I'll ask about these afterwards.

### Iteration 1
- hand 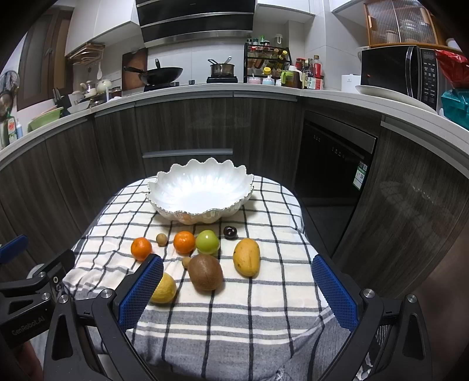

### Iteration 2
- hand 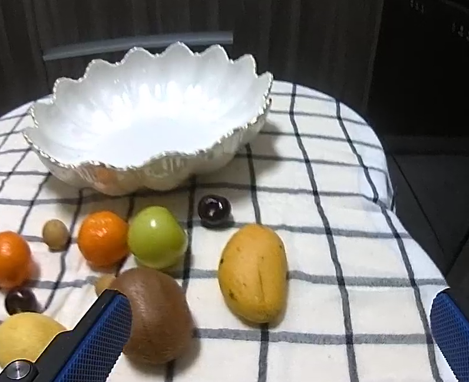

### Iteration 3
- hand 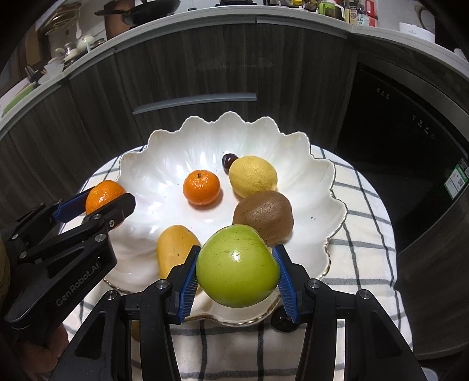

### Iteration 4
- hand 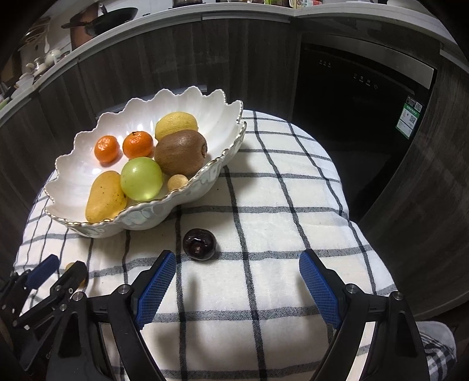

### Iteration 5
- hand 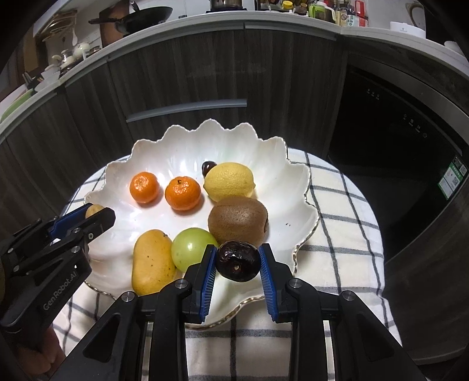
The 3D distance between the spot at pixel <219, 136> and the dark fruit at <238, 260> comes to 223 millimeters.
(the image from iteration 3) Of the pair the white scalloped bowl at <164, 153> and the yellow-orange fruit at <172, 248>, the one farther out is the white scalloped bowl.
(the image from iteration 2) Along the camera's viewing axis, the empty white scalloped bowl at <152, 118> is 469 millimeters out.
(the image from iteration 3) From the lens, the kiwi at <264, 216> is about 169 millimeters away.
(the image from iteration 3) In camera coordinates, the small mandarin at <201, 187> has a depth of 214 millimeters.
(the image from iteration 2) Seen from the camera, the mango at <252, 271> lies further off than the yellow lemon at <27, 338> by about 64 millimeters.
